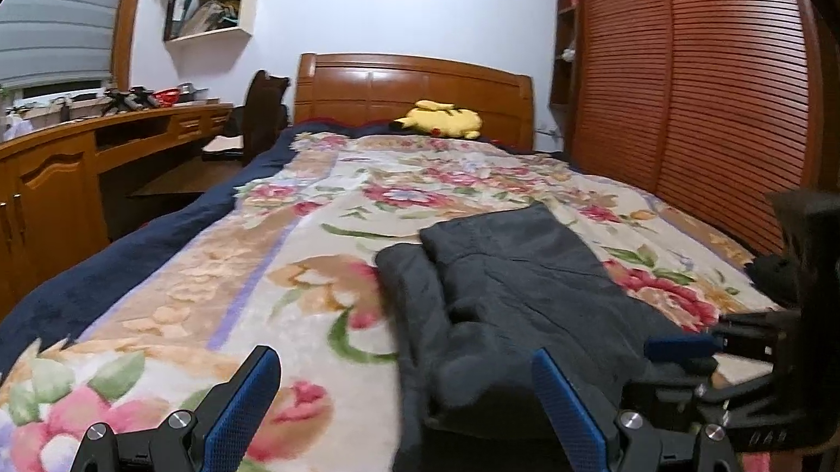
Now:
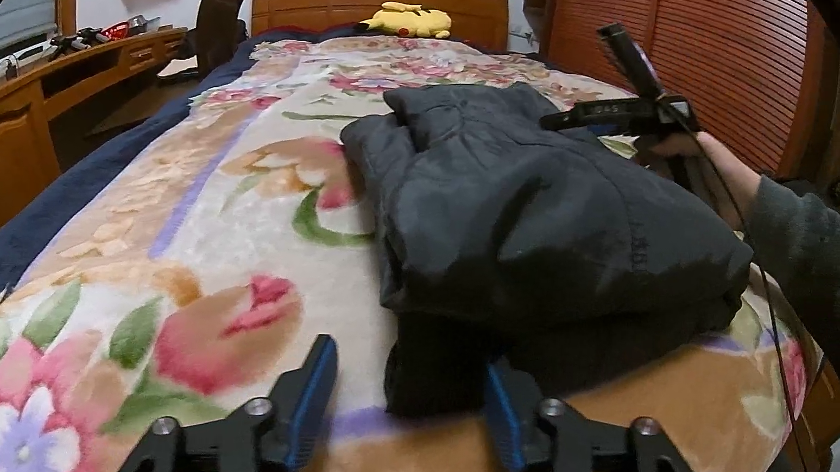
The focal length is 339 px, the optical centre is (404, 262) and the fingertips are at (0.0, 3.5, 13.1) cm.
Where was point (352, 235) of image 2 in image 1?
[375, 354]
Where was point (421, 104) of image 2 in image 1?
[450, 252]
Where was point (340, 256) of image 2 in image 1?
[364, 372]
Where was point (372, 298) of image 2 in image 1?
[387, 407]
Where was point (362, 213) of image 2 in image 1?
[384, 335]
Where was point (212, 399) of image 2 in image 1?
[263, 465]
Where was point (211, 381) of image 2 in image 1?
[263, 453]
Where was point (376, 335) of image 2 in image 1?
[386, 433]
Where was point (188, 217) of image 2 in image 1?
[241, 319]
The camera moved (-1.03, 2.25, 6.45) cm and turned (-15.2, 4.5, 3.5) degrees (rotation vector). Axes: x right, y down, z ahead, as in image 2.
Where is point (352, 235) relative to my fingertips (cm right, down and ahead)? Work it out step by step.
Match in image 1: (375, 354)
Lens distortion: too large to triangulate
Depth by eye ≈ 21.8 cm
Right of the camera = (x − centre x) × depth / focal length = (352 − 404) × 21.8 / 339 = -3.3 cm
Down from the camera = (y − centre y) × depth / focal length = (235 − 262) × 21.8 / 339 = -1.7 cm
Offset = (right, down, depth) − fingertips = (-3.3, -1.7, 21.8) − (0.0, 3.5, 13.1) = (-3.3, -5.2, 8.7) cm
Would closing now pinch that exact spot? no
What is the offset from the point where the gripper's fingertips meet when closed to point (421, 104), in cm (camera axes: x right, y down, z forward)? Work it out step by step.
Match in image 1: (450, 252)
Lens distortion: too large to triangulate
Depth by eye ≈ 20.4 cm
Right of the camera ≈ 1.1 cm
Down from the camera ≈ -10.3 cm
Offset = (right, down, depth) − fingertips = (1.1, -10.3, 20.4) − (0.0, 3.5, 13.1) = (1.1, -13.8, 7.3) cm
Would closing now pinch that exact spot? no
